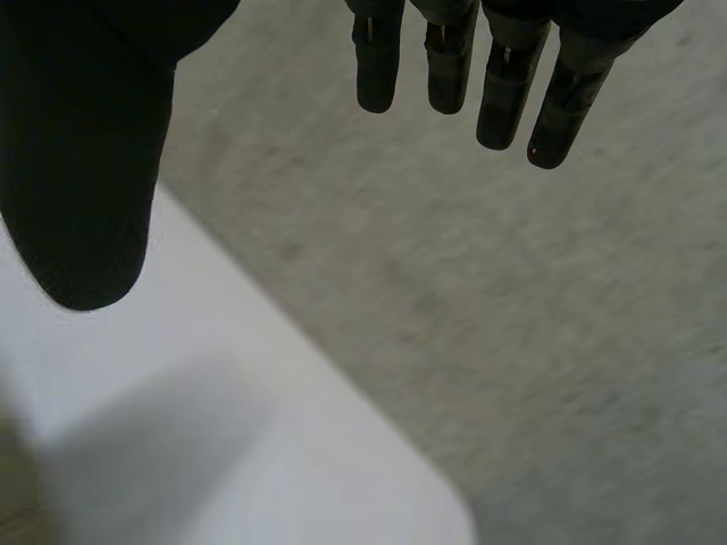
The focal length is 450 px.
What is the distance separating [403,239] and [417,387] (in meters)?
0.211

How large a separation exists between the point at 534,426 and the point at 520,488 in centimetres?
9.7

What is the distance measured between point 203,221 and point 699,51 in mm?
656

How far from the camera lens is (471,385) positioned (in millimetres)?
616

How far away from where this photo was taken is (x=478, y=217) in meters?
0.581

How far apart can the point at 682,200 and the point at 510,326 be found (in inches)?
10.05

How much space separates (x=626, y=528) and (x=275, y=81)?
77.3 centimetres

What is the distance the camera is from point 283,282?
2.090 feet

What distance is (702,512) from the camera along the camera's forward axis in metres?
0.587

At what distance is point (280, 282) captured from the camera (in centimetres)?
63.7

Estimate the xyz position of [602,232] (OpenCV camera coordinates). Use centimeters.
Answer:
(30.5, -4.6, 55.9)

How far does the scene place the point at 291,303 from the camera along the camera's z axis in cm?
64.0

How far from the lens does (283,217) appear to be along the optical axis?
0.622 metres

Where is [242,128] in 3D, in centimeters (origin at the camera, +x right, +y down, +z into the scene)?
(-16.0, -19.2, 61.2)

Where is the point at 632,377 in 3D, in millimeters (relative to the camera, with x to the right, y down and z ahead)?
(355, 142, 578)

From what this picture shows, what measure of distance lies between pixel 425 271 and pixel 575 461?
1.091 feet

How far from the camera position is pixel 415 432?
2.103 feet

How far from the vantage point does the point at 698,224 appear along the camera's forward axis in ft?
1.768
